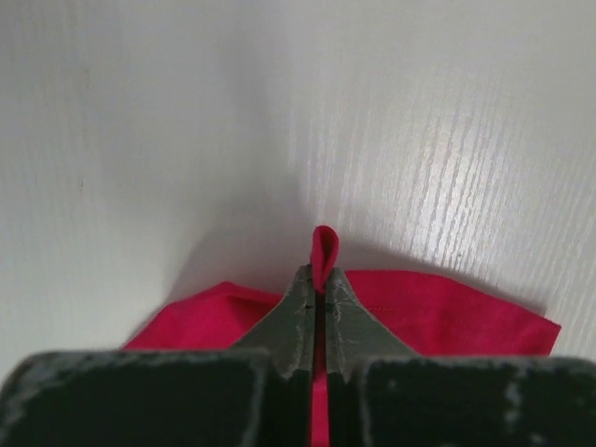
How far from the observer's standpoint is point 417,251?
0.17 meters

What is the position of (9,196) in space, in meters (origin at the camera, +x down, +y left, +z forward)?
(-0.010, 0.106, 0.165)

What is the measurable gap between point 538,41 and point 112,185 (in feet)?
0.52

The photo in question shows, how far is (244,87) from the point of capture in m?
0.15

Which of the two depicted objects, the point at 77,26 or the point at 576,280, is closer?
the point at 77,26

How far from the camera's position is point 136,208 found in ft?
0.54

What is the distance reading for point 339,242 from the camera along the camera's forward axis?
0.554 feet

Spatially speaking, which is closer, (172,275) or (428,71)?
(428,71)

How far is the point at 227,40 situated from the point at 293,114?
0.03 m

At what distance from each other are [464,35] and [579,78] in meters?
0.04

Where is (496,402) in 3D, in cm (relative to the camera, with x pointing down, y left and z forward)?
(1.3, -1.5, 3.1)

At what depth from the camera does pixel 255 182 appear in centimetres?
16.1

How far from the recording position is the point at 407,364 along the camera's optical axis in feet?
0.11

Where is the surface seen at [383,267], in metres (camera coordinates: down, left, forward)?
(0.018, -0.035, 0.173)

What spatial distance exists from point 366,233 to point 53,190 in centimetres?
11.8

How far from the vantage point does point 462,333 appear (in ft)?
0.58

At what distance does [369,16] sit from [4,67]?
122 millimetres

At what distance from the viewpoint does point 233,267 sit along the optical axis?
17.4 centimetres

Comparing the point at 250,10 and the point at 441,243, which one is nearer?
the point at 250,10

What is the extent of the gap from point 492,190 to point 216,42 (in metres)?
0.11

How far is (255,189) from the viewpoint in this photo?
16.2cm
